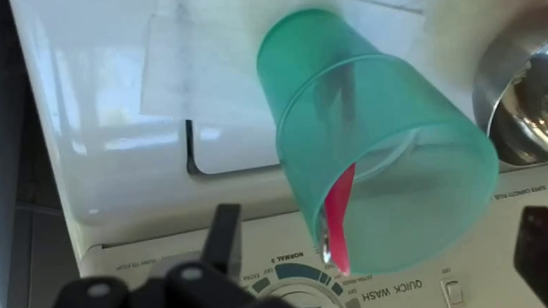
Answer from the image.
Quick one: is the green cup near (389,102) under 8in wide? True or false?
true
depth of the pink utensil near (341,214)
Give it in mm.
The depth is 217mm.
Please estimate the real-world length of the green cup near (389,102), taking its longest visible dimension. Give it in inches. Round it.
I'd guess 6in.
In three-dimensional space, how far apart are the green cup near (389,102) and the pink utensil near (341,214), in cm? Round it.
I get 5cm.
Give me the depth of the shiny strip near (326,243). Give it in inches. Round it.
It's about 8in away.
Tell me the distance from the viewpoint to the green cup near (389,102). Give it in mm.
Approximately 212mm.
